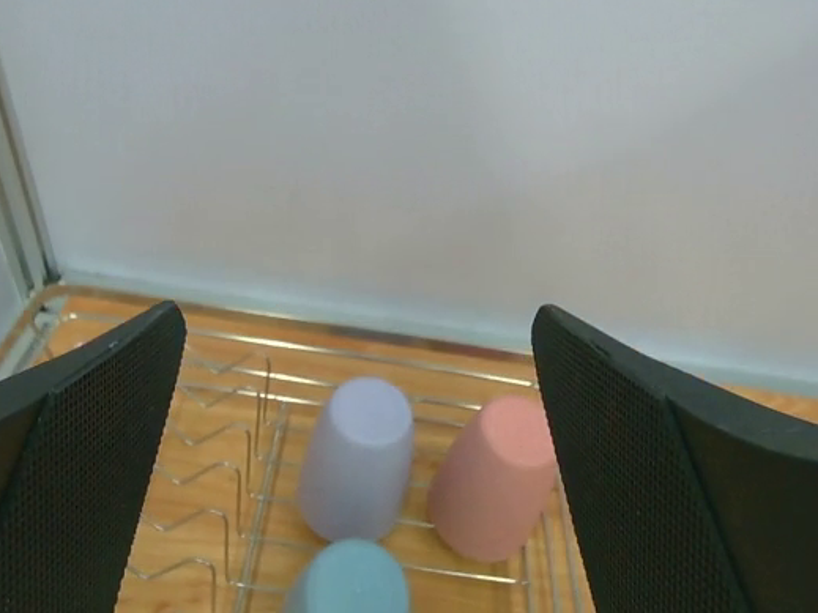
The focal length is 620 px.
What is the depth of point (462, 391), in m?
0.564
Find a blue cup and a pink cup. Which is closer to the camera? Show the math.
Blue cup: at (353, 577), depth ≈ 30.7 cm
Pink cup: at (489, 490), depth ≈ 38.3 cm
Depths: 30.7 < 38.3
Closer: blue cup
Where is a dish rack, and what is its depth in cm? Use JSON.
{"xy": [223, 542], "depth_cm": 43.7}
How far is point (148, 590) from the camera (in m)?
0.409
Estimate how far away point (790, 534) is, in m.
0.064
